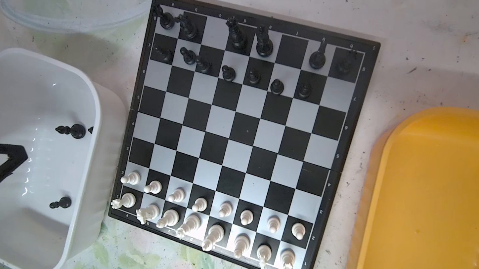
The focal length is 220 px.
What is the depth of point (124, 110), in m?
0.300
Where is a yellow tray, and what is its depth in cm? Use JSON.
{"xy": [465, 226], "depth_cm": 25.7}
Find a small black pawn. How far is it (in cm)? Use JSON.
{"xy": [227, 70], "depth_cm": 26.3}
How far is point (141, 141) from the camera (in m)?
0.296
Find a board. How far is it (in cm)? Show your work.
Pixel: (251, 148)
Endpoints: (131, 103), (343, 166)
Apparent span = sqrt((343 - 131)^2 + (166 - 103)^2) = 221 px
True span ≈ 27.9 cm
Depth = focal length * true span / apparent span = 220 * 27.9 / 221 = 27.8 cm
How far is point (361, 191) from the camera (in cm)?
27.6
